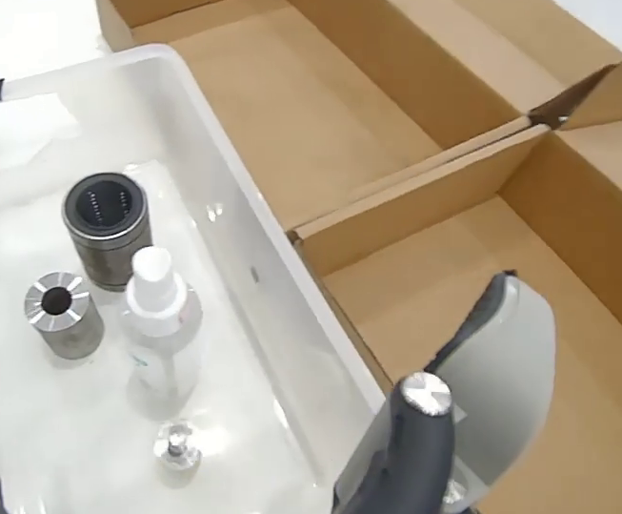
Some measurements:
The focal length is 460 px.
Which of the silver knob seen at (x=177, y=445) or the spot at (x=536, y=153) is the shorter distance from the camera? silver knob seen at (x=177, y=445)
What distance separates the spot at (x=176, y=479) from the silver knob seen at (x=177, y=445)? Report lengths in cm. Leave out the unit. 2.5
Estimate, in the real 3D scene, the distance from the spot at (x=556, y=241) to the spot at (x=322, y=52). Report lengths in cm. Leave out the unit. 26.4
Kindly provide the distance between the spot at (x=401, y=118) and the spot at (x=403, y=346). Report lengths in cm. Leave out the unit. 21.1
